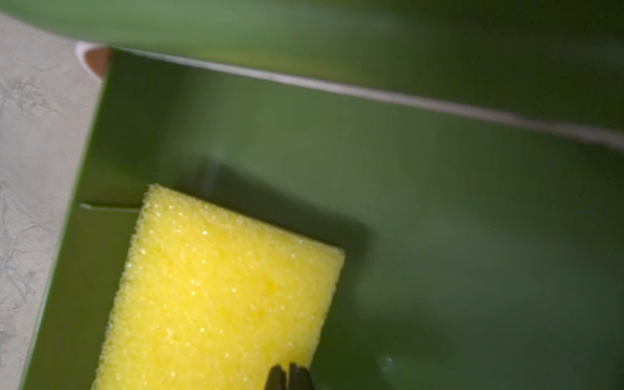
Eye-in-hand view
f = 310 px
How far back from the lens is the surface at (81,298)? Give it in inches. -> 3.7
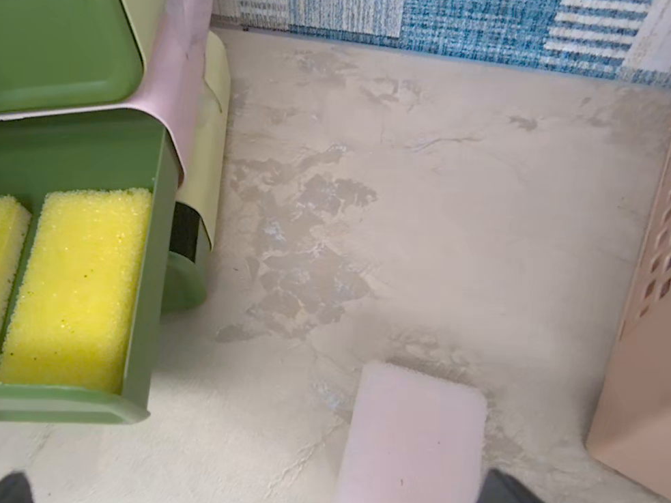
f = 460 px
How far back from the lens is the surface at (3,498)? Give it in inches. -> 3.1
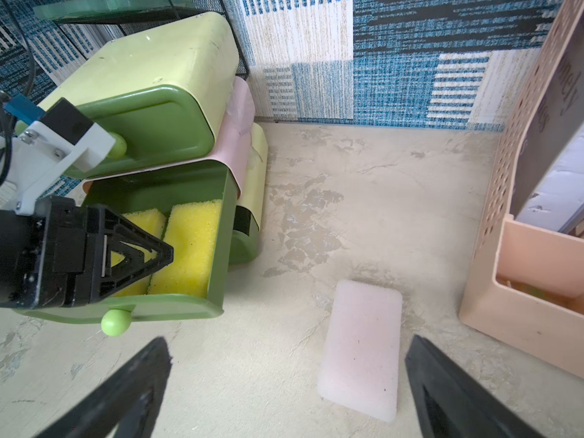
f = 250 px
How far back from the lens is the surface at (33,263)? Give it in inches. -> 6.4
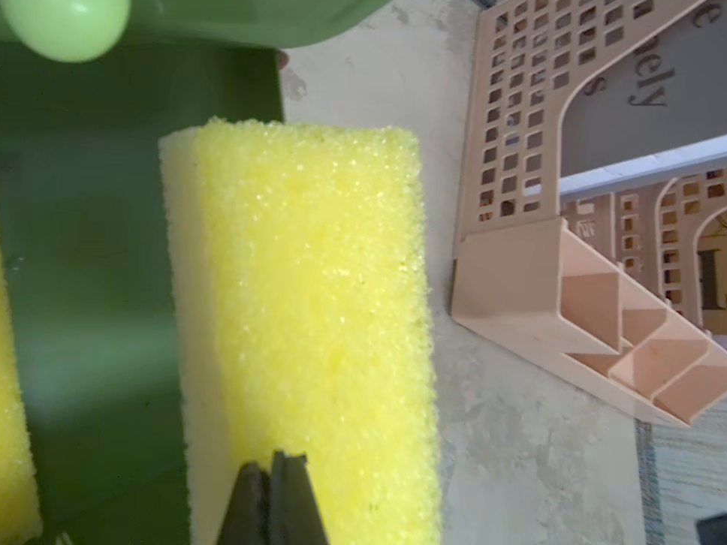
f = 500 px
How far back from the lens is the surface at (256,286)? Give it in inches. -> 3.9
